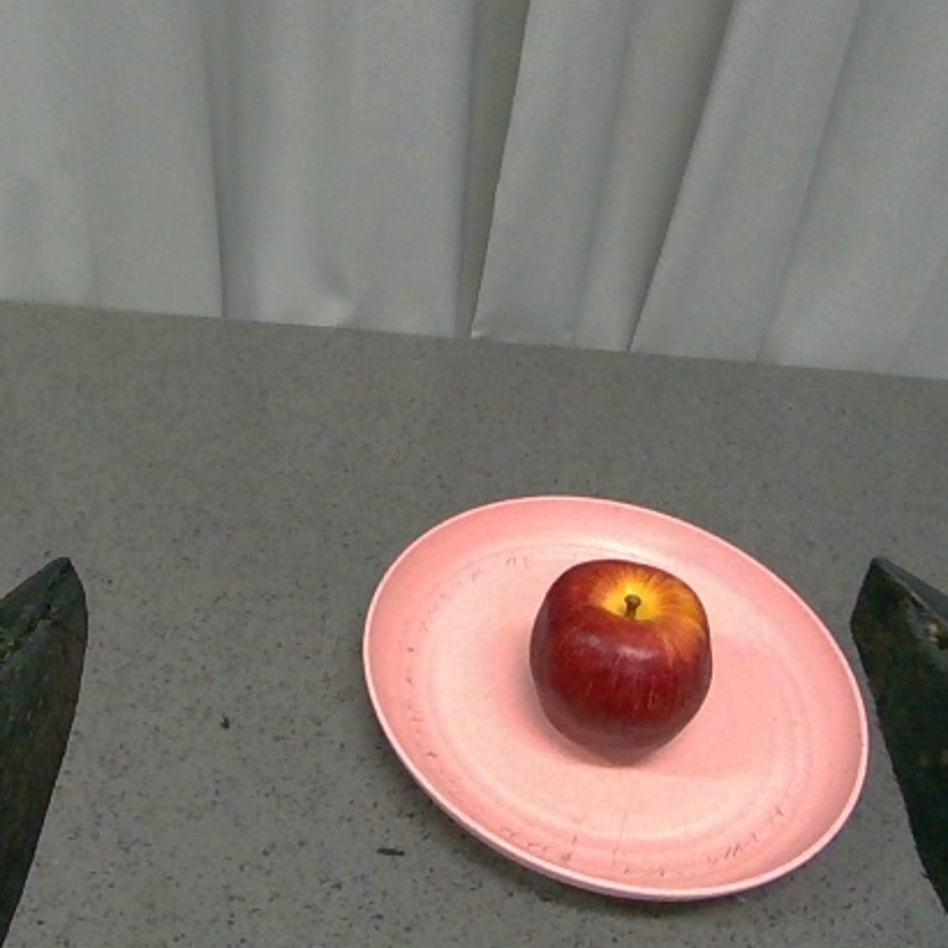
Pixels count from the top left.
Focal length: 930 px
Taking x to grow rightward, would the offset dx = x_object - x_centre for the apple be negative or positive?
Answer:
positive
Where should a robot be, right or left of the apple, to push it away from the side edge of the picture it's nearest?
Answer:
right
